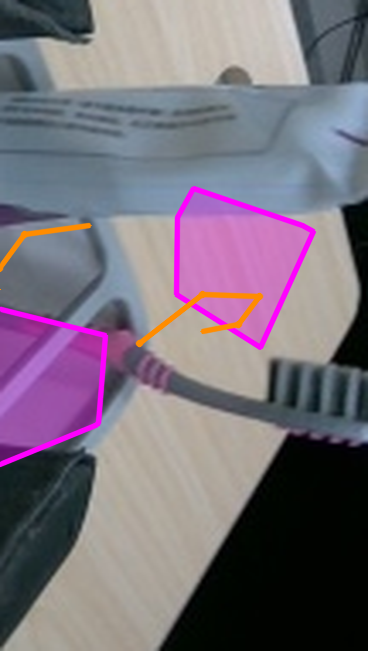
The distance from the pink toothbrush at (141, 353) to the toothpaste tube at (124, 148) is 9.1 cm.
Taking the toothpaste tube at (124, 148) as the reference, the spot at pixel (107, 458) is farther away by 28.1 cm.
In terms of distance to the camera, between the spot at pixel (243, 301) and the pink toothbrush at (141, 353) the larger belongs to the spot at pixel (243, 301).
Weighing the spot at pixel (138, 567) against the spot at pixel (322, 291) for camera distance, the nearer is the spot at pixel (138, 567).
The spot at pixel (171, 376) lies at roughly 21.1 cm from the camera.
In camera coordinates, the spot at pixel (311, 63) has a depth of 171.8 cm.
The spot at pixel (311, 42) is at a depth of 170.7 cm.
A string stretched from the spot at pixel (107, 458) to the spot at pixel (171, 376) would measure 21.6 cm.
